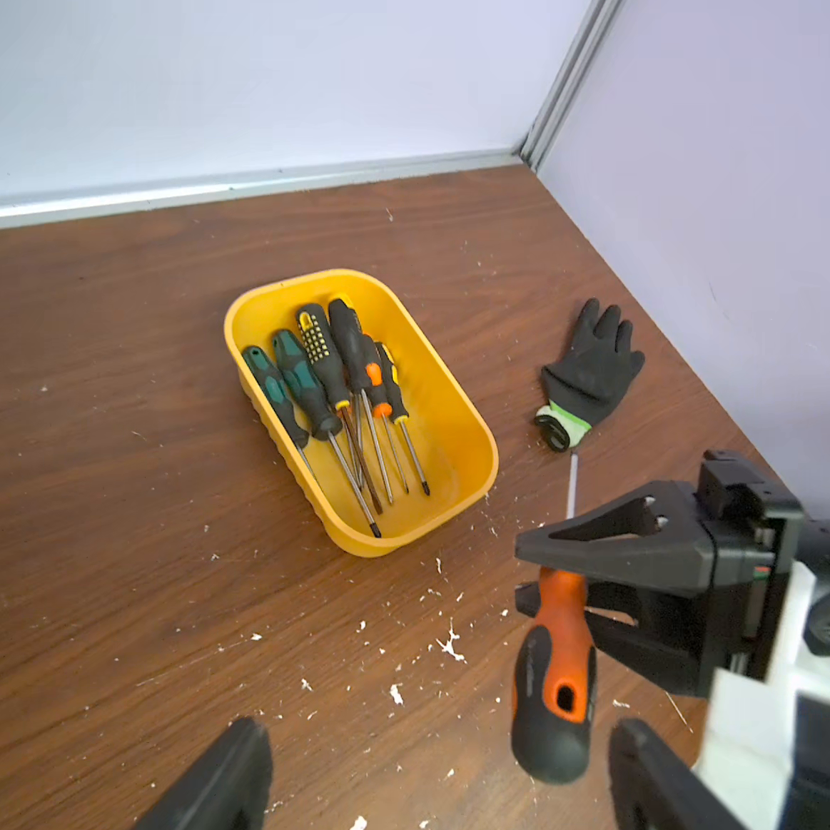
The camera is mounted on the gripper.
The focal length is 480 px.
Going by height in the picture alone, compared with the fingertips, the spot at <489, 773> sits lower.
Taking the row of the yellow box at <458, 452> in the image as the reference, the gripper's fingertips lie below it.
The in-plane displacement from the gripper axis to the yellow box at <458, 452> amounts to 2.4 centimeters right and 12.0 centimeters down.
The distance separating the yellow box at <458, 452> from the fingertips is 36.9 centimeters.
